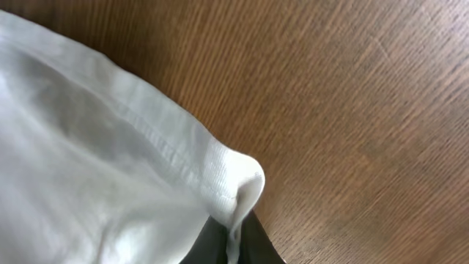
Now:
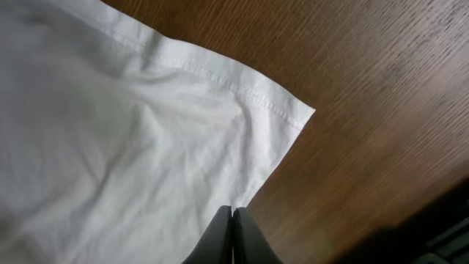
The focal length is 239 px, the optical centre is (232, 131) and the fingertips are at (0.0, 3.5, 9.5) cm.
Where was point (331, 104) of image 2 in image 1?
[395, 126]
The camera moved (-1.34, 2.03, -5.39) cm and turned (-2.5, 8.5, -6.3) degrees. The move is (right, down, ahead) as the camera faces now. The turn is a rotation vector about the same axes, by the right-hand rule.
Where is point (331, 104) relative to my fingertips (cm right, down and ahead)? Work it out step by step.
In image 1: (395, 126)
Lens distortion: small
Without the rotation = (395, 126) rotated by (2.5, -8.5, 6.3) degrees = (348, 131)
Parallax in y = 131 - 104 = 27 px
Pixels from centre = 131 - 131 = 0 px
Depth = (focal length · move down - pixels from centre · move ahead) / parallax = (239 · 2.03 - 0 · (-5.39)) / 27 = (485.17 - 0) / 27 = 485.17 / 27 = 18.0 cm
Right of the camera = (x - centre x) · depth / focal length = (331 - 232) · 18.0 / 239 = 7.5 cm
Down from the camera = (y - centre y) · depth / focal length = (104 - 131) · 18.0 / 239 = -2.0 cm
Offset = (right, down, depth) - fingertips = (7.5, -2.0, 18.0) - (0.0, 3.5, 9.5) = (7.5, -5.5, 8.5) cm
Is that point where the fingertips would close? no
